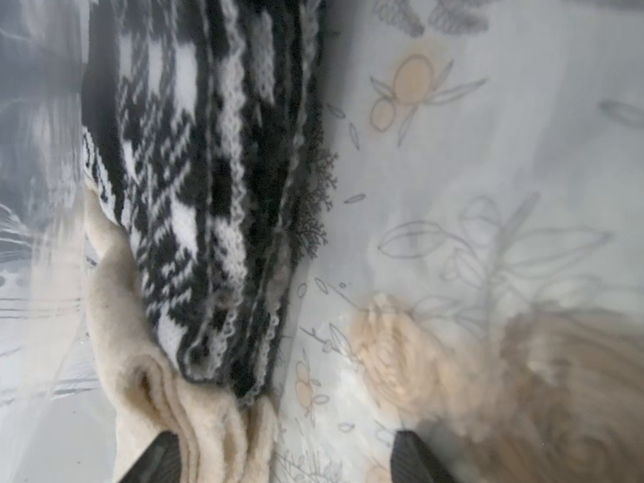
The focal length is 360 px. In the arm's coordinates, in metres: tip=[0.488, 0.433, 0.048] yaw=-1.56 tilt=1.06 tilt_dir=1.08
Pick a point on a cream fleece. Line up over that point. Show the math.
Cream fleece: at (165, 379)
Where the gripper would land: (366, 421)
Offset right in the picture ≈ -0.056 m
Offset up in the picture ≈ 0.004 m
Picture right, in the arm's axes = (cos(yaw), sin(yaw)) = (cos(-1.56), sin(-1.56)) = (0.011, -1.000)
Picture up, in the arm's axes = (-sin(yaw), cos(yaw)) = (1.000, 0.011)
Move = offset right · picture right + offset up · picture up = -0.056 · (0.011, -1.000) + 0.004 · (1.000, 0.011) = (0.003, 0.056) m
Goal = tip + move = (0.488, 0.433) + (0.003, 0.056) = (0.491, 0.489) m
Distance to move = √(0.003² + 0.056²) = 0.056 m
Already lined up (within 0.02 m)? 0.056 ≥ 0.02, so no
